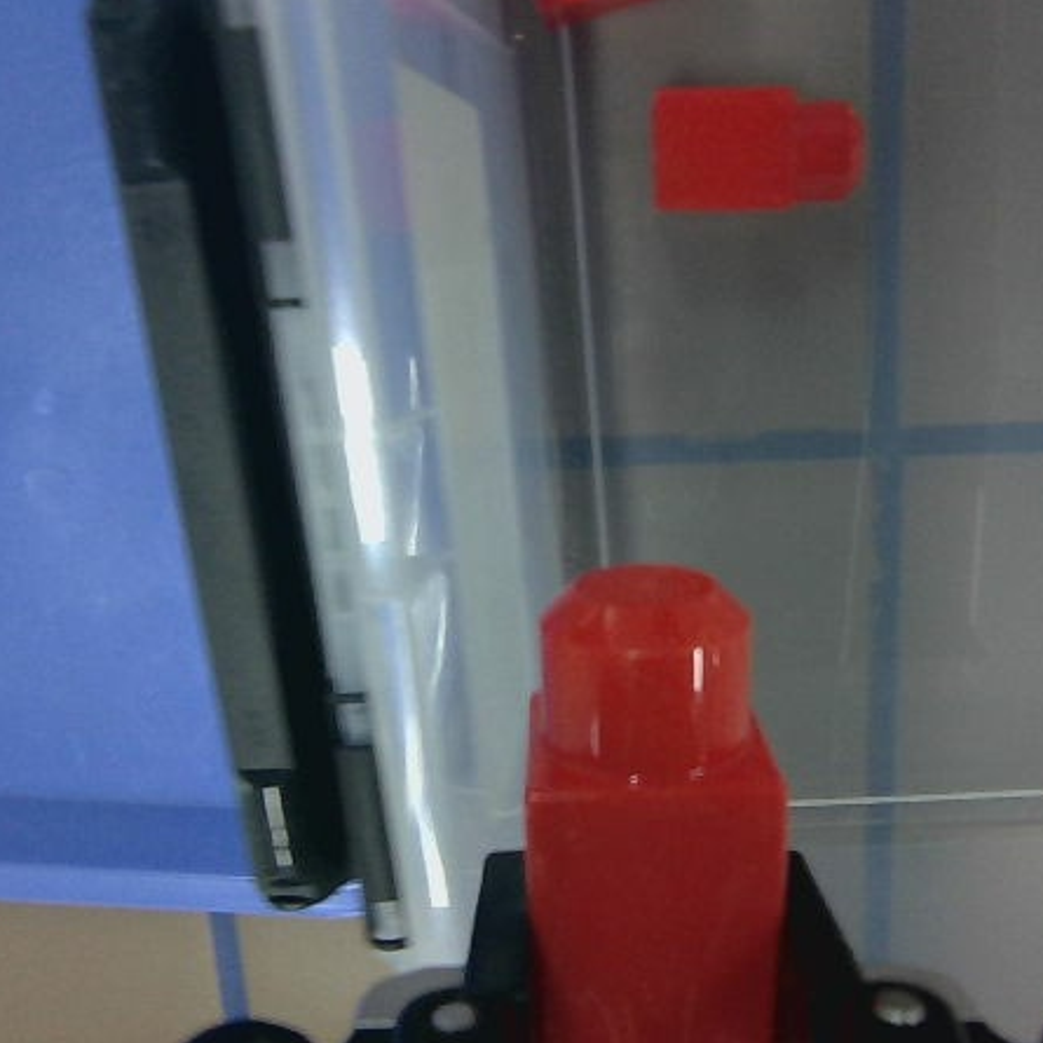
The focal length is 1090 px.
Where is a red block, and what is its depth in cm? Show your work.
Position in the image: (732, 148)
Edges: (655, 148), (863, 148)
Apparent size = 863 - 655 = 208 px
True size: about 5.8 cm
Distance = focal length * true size / apparent size = 1090 * 5.8 / 208 = 30.4 cm
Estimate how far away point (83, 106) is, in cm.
32.8
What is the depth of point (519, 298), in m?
0.320
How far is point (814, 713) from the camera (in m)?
0.374
